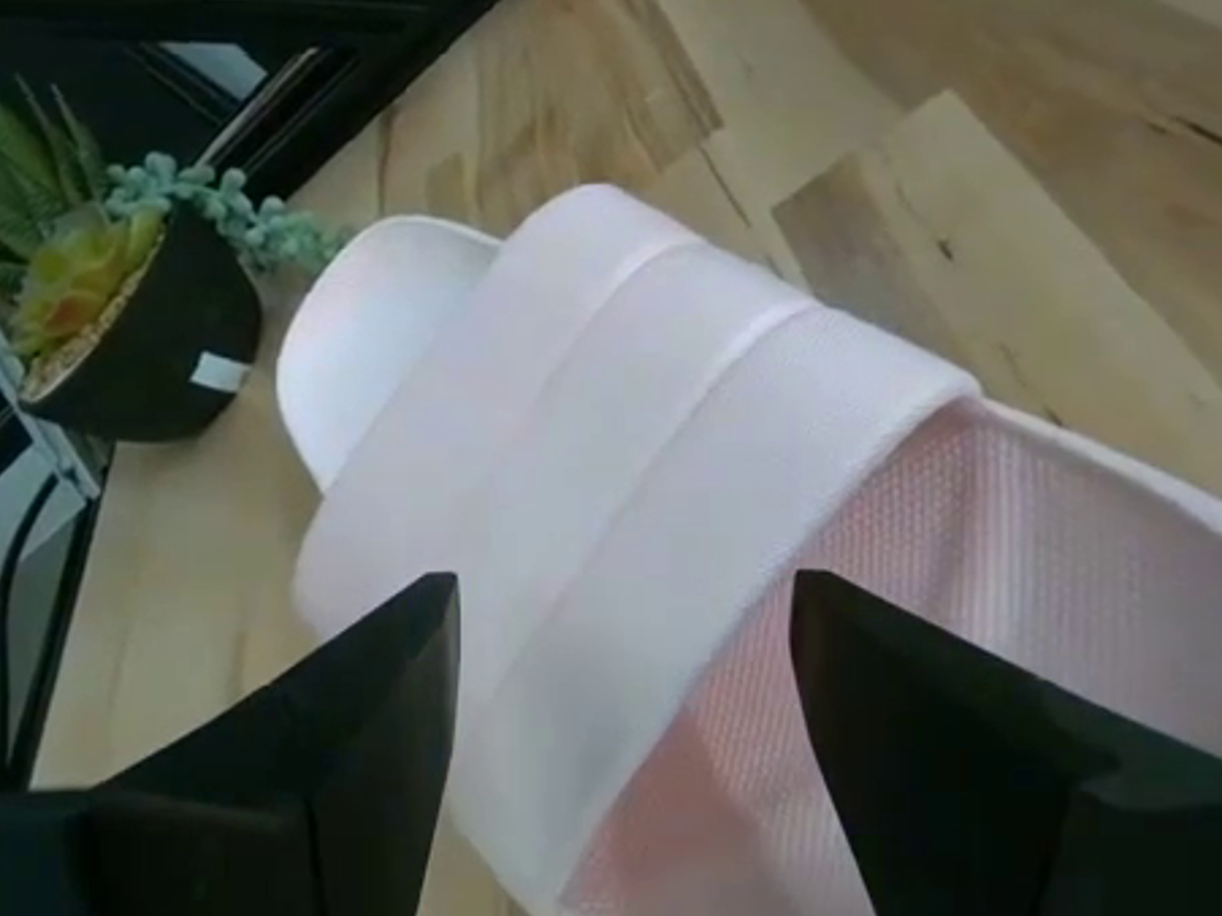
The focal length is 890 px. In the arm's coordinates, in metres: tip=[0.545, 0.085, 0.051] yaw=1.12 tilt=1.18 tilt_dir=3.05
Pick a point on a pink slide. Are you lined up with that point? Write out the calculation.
Pink slide: at (754, 510)
Where the gripper would land if lowered vertically: (646, 611)
Offset right in the picture ~ 0.017 m
Offset up in the picture ~ 0.007 m
Picture right, in the arm's axes = (cos(yaw), sin(yaw)) = (cos(1.12), sin(1.12)) = (0.436, 0.900)
Picture up, in the arm's axes = (-sin(yaw), cos(yaw)) = (-0.900, 0.436)
Move = offset right * picture right + offset up * picture up = 0.017 * (0.436, 0.900) + 0.007 * (-0.900, 0.436) = (0.001, 0.018) m
Goal = tip + move = (0.545, 0.085) + (0.001, 0.018) = (0.546, 0.103) m
Length of the move = sqrt(0.001**2 + 0.018**2) = 0.018 m
Lined up (within 0.02 m)? 0.018 < 0.02, so yes
